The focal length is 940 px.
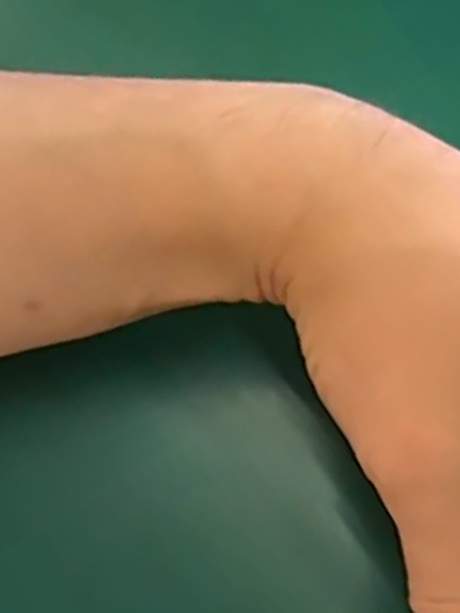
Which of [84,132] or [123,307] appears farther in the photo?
[123,307]

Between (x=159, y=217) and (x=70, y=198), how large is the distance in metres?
0.019

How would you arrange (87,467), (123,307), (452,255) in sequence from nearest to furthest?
1. (452,255)
2. (123,307)
3. (87,467)

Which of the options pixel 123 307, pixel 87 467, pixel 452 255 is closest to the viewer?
pixel 452 255

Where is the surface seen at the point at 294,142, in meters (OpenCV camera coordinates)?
(0.014, -0.036, 0.201)

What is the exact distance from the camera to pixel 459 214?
0.615ft

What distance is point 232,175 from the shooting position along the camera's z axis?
20.3 centimetres

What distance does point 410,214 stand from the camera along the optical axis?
0.624ft

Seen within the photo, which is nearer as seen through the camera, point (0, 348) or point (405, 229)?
point (405, 229)

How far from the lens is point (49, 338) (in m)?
0.248

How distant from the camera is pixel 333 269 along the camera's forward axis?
7.86 inches

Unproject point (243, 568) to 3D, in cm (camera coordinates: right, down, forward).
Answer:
(0.5, 8.9, 33.1)

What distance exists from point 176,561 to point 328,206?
170 mm

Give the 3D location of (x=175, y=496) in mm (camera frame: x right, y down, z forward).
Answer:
(-17, 62, 320)

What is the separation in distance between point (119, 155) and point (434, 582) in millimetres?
113

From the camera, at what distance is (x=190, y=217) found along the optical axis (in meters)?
0.209

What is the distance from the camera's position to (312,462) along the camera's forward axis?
0.325 metres

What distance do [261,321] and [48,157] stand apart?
110 millimetres

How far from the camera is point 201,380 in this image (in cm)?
30.5

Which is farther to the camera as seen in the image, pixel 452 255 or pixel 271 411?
pixel 271 411

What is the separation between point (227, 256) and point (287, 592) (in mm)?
164

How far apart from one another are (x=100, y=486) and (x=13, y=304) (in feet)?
0.329

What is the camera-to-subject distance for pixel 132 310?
238 millimetres
